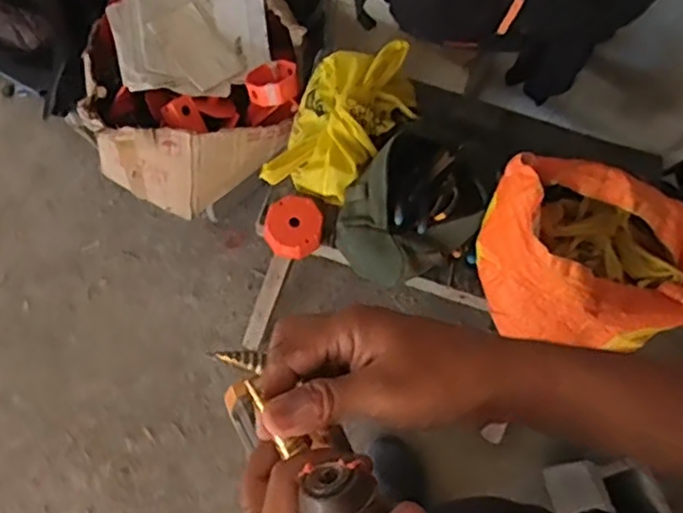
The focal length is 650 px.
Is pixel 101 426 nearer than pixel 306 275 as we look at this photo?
Yes

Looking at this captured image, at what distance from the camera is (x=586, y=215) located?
1082 mm

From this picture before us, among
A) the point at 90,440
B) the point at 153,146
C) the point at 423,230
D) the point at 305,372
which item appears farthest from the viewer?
the point at 90,440

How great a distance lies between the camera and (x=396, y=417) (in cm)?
32.8

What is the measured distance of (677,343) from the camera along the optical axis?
1.608 metres

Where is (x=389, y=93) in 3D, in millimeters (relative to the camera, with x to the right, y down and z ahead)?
(83, -293, 1204)

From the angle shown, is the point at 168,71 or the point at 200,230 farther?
the point at 200,230

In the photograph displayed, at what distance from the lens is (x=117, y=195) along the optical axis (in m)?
1.603

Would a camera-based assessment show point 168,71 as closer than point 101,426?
Yes

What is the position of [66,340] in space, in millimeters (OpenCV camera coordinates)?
(-654, 200, 1493)

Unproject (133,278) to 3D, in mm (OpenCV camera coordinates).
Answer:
(-512, 53, 1561)

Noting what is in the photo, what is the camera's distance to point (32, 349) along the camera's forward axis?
4.839ft

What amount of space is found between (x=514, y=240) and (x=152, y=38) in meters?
0.795

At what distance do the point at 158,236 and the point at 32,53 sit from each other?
0.504 metres

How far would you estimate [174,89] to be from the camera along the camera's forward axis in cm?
128.0

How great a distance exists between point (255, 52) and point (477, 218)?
588 mm

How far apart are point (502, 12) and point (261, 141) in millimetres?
578

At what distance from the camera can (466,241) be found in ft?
3.752

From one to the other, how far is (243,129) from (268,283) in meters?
0.347

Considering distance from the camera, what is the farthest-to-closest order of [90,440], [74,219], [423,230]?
[74,219], [90,440], [423,230]

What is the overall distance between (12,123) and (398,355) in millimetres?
1742

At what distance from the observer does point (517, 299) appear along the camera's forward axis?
1.096 meters

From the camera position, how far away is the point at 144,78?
1.253 metres
